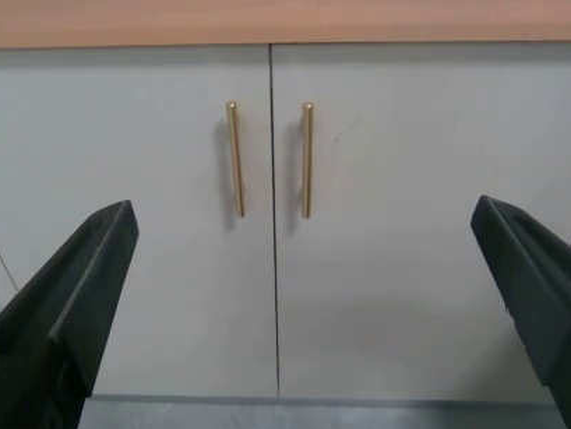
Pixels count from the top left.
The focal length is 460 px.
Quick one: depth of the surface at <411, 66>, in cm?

~47.8 cm

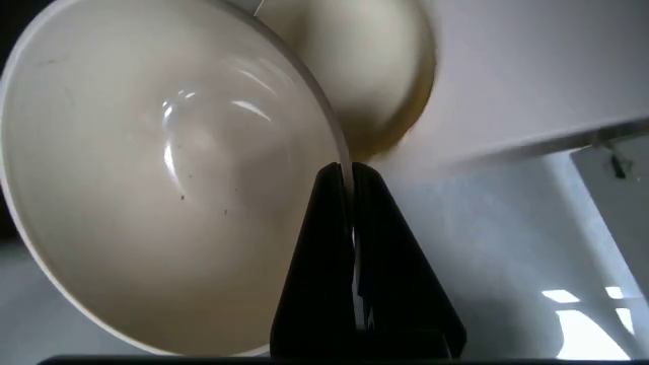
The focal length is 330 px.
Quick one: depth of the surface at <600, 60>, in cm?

~19.0 cm

